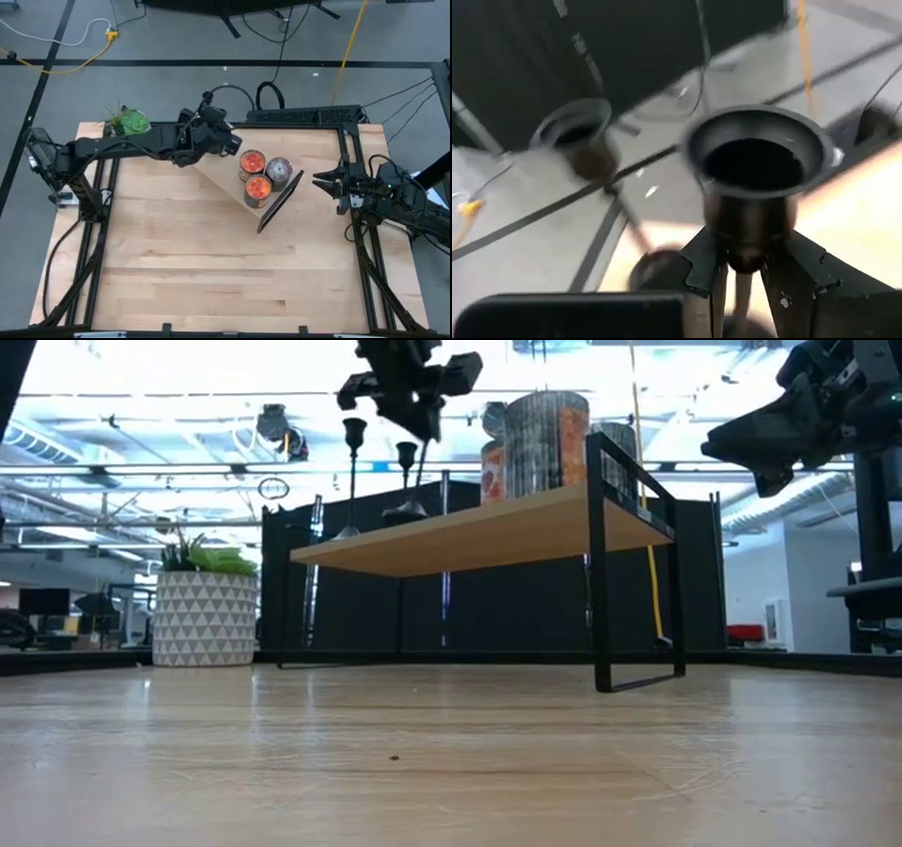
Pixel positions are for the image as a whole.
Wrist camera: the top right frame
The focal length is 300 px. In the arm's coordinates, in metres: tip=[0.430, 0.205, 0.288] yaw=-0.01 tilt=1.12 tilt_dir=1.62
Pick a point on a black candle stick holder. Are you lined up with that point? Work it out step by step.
Black candle stick holder: pixel (755, 164)
Going straight down, the gripper lands at: (738, 225)
Offset right in the picture ~ 0.006 m
Offset up in the picture ~ 0.003 m
Picture right, in the arm's axes = (cos(yaw), sin(yaw)) = (cos(-0.01), sin(-0.01)) = (1.000, -0.010)
Picture up, in the arm's axes = (-sin(yaw), cos(yaw)) = (0.010, 1.000)
Move = offset right * picture right + offset up * picture up = 0.006 * (1.000, -0.010) + 0.003 * (0.010, 1.000) = (0.006, 0.003) m
Goal = tip + move = (0.430, 0.205) + (0.006, 0.003) = (0.436, 0.208) m
Length of the move = sqrt(0.006**2 + 0.003**2) = 0.007 m
Lined up (within 0.02 m)? 0.007 < 0.02, so yes
